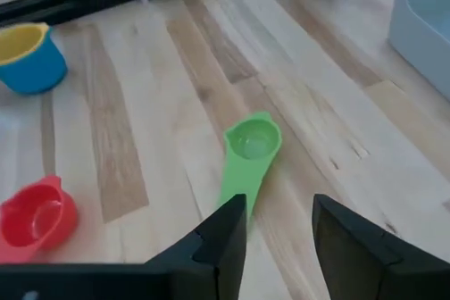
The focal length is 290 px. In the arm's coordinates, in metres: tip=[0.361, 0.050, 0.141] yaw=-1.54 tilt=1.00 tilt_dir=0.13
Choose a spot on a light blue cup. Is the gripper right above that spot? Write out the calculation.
Light blue cup: pixel (24, 61)
Spot straight below the gripper: (297, 290)
Error right in the image ~ -0.307 m
Error up in the image ~ 0.253 m
Image right, in the arm's axes = (cos(yaw), sin(yaw)) = (cos(-1.54), sin(-1.54)) = (0.031, -1.000)
Image up, in the arm's axes = (-sin(yaw), cos(yaw)) = (1.000, 0.031)
Move = error right * image right + error up * image up = -0.307 * (0.031, -1.000) + 0.253 * (1.000, 0.031) = (0.243, 0.315) m
Goal = tip + move = (0.361, 0.050) + (0.243, 0.315) = (0.604, 0.365) m
Length of the move = sqrt(0.243**2 + 0.315**2) = 0.398 m
Lined up (within 0.02 m)? 0.398 >= 0.02, so no
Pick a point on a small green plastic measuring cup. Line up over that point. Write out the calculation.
Small green plastic measuring cup: pixel (253, 137)
Spot straight below the gripper: (297, 290)
Error right in the image ~ -0.033 m
Error up in the image ~ 0.141 m
Image right, in the arm's axes = (cos(yaw), sin(yaw)) = (cos(-1.54), sin(-1.54)) = (0.031, -1.000)
Image up, in the arm's axes = (-sin(yaw), cos(yaw)) = (1.000, 0.031)
Move = error right * image right + error up * image up = -0.033 * (0.031, -1.000) + 0.141 * (1.000, 0.031) = (0.140, 0.037) m
Goal = tip + move = (0.361, 0.050) + (0.140, 0.037) = (0.501, 0.087) m
Length of the move = sqrt(0.140**2 + 0.037**2) = 0.145 m
Lined up before moving (within 0.02 m)? 0.145 >= 0.02, so no
